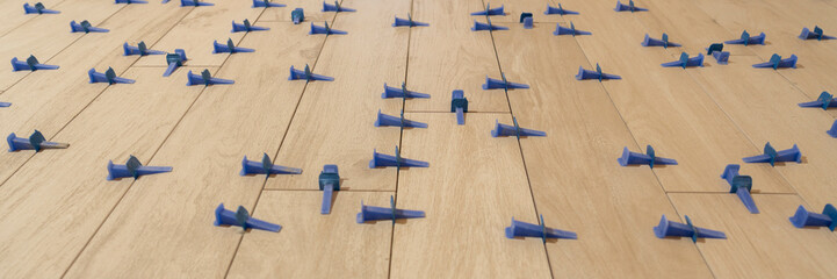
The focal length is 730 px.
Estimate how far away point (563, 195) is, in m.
1.02
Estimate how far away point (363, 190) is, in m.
1.03
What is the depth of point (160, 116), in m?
1.24
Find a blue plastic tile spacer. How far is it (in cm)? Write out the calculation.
Pixel: (536, 231)
Endpoints: (506, 228), (577, 235)
Span in the image = √((577 - 506)² + (235 - 228)²) = 71 px
Physical span ≈ 9.1 cm
Distance = focal length · physical span / span in the image = 730 · 9.1 / 71 = 93.6 cm
